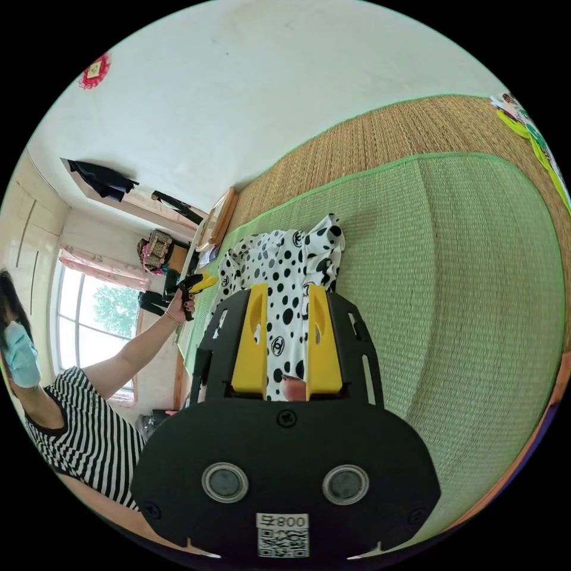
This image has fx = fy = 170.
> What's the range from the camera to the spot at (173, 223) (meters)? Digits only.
1.73
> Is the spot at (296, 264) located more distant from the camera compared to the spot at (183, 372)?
No.
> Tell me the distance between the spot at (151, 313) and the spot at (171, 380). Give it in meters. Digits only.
1.45
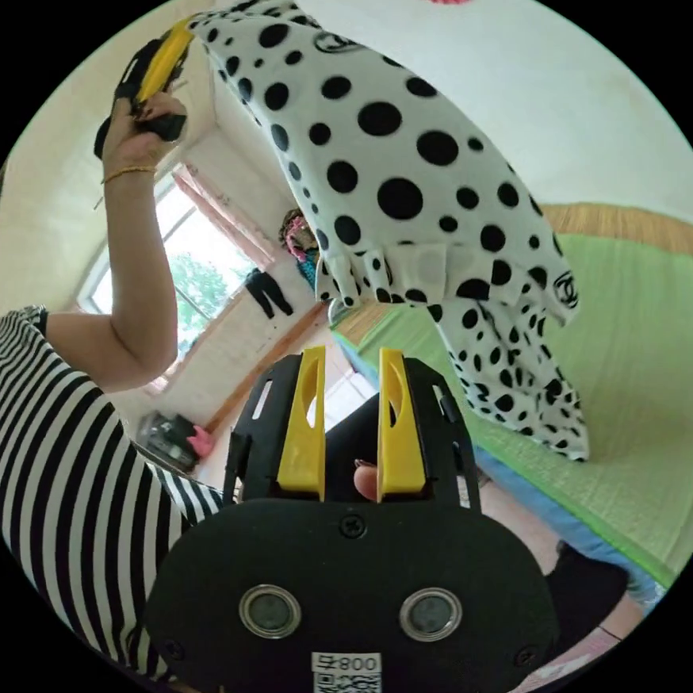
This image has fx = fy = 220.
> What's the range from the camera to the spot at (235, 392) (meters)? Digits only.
3.12
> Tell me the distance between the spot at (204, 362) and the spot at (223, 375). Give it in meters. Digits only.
0.34
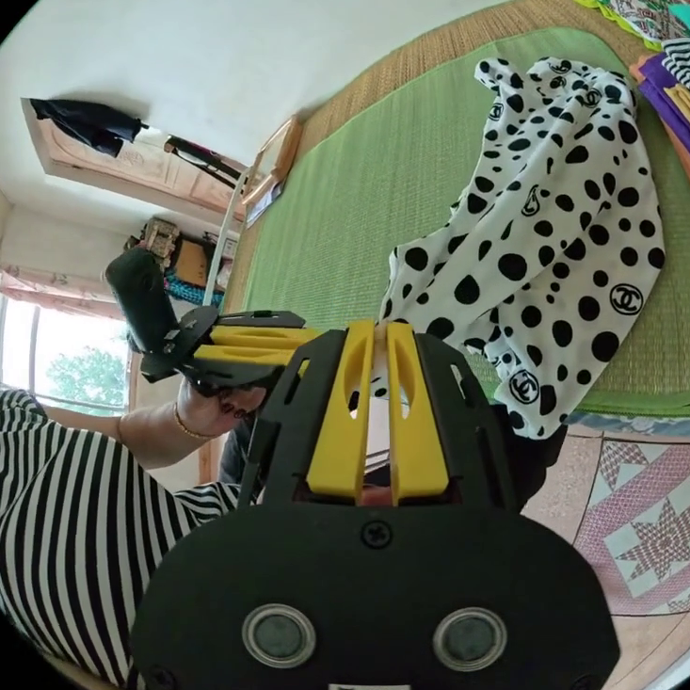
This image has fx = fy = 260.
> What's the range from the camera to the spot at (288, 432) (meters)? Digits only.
0.07
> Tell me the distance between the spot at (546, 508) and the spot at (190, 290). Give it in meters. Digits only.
2.99
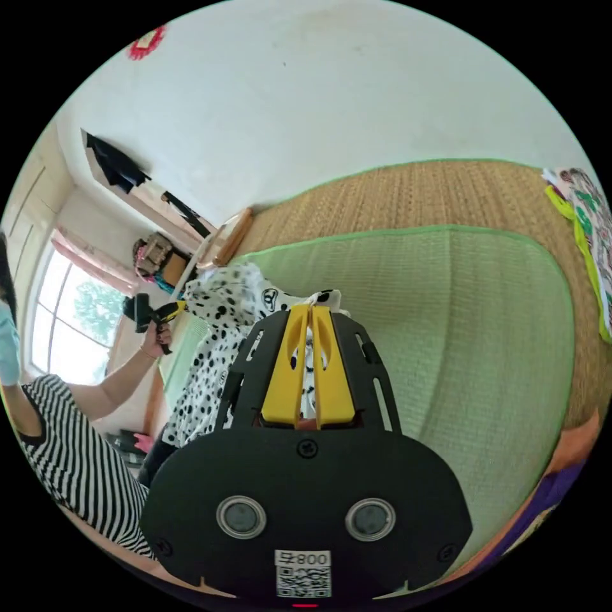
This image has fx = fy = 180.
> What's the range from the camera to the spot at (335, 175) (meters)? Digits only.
0.50
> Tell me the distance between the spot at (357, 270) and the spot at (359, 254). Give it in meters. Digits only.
0.04
